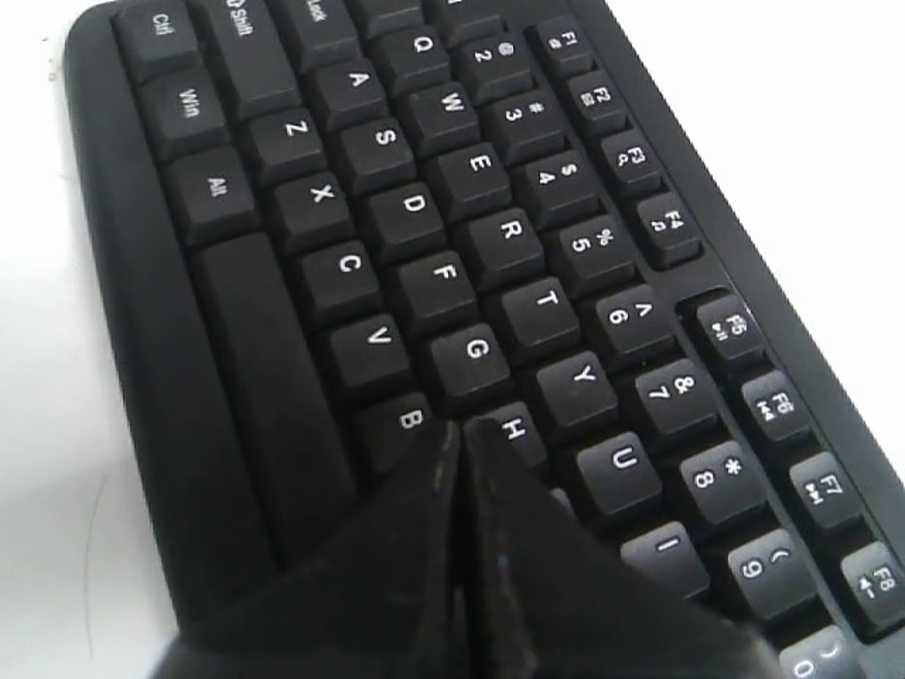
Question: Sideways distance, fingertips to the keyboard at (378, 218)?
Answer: left: 1.8 centimetres

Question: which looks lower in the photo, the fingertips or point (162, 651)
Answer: point (162, 651)

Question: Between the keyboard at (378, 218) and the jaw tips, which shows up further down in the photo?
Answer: the jaw tips

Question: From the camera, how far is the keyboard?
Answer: roughly 15.8 centimetres

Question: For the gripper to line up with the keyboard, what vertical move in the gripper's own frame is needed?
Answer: up: 3.8 centimetres

